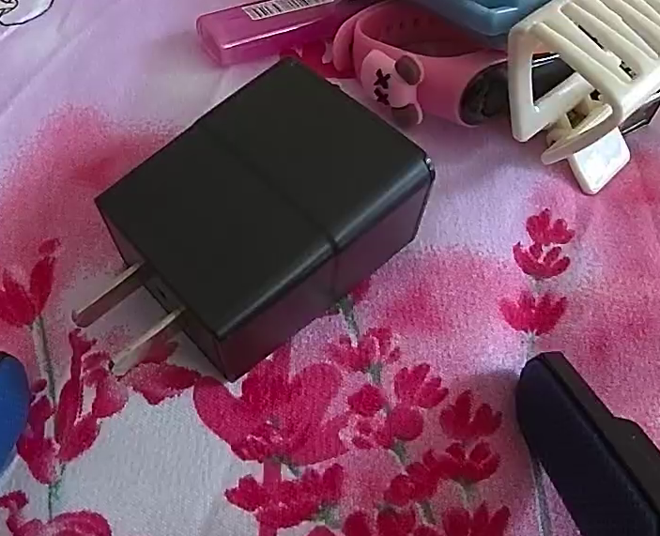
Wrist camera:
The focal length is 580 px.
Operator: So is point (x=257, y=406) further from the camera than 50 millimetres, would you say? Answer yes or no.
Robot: yes
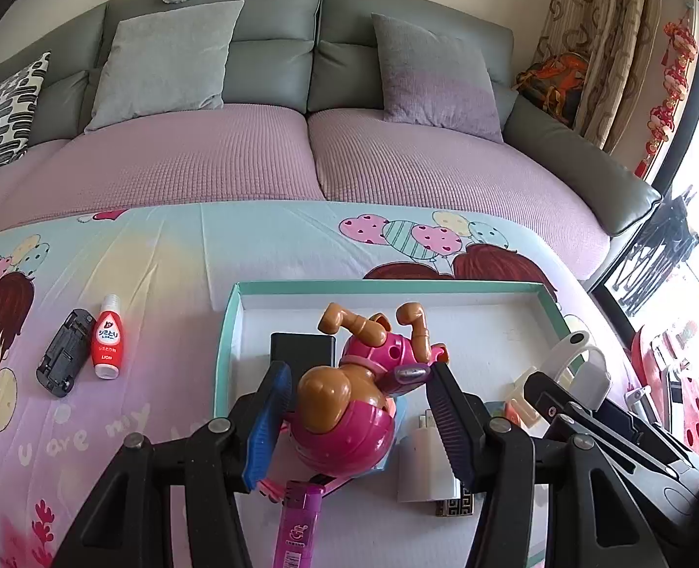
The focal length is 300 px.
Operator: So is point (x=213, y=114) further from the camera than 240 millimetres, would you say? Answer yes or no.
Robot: yes
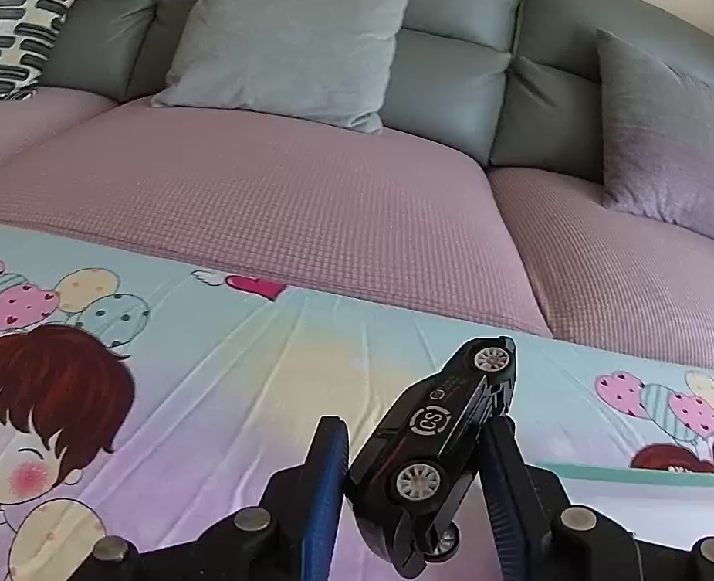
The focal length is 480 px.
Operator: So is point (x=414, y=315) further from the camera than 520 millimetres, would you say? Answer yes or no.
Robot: no
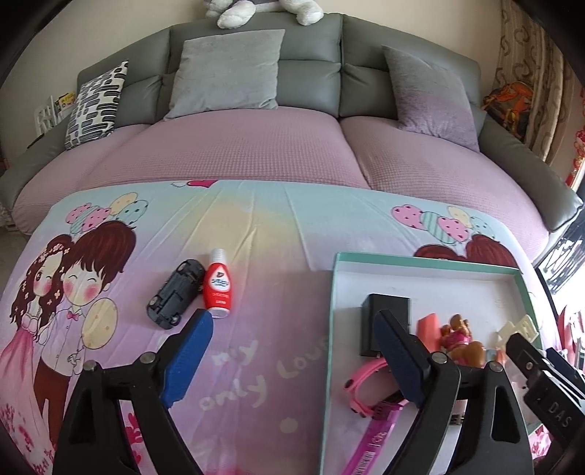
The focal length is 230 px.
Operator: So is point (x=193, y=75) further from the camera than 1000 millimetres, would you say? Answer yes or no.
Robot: no
